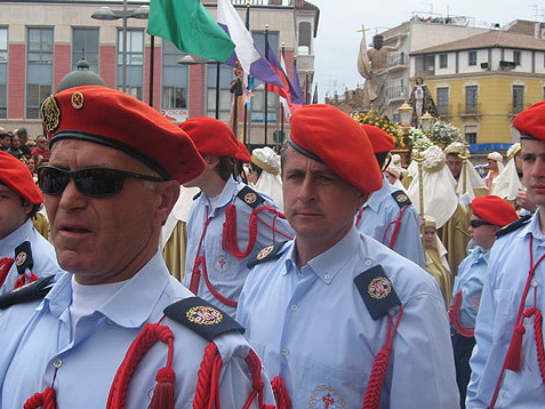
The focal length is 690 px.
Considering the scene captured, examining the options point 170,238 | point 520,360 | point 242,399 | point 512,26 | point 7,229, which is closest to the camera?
point 242,399

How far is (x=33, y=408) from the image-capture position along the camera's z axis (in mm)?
1875

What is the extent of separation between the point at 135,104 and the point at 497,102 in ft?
228

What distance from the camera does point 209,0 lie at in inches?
1952

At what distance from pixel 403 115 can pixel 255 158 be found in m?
12.8

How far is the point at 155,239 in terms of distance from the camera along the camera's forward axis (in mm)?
2109

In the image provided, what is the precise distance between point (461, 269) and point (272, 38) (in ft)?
124

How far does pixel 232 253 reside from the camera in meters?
5.35

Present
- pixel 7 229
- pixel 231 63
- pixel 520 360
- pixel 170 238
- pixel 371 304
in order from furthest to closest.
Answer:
pixel 231 63 > pixel 170 238 > pixel 7 229 > pixel 520 360 > pixel 371 304

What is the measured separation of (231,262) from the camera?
5.37m

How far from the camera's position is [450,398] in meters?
2.61

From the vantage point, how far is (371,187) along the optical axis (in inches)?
117

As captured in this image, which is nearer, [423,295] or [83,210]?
[83,210]

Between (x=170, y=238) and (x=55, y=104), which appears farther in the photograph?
(x=170, y=238)

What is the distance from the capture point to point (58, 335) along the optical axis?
2.00 metres

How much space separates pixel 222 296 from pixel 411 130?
41.4 feet

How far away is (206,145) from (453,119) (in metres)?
66.6

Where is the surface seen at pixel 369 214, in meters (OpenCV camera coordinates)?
(0.89, 0.09, 6.36)

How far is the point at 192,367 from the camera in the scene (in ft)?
5.85

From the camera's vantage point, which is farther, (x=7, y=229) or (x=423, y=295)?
(x=7, y=229)

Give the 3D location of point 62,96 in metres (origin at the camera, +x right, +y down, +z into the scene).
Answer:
(-0.61, -0.31, 2.01)

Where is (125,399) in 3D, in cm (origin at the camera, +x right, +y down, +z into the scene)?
(-38, 50, 177)

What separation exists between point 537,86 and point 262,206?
229 ft
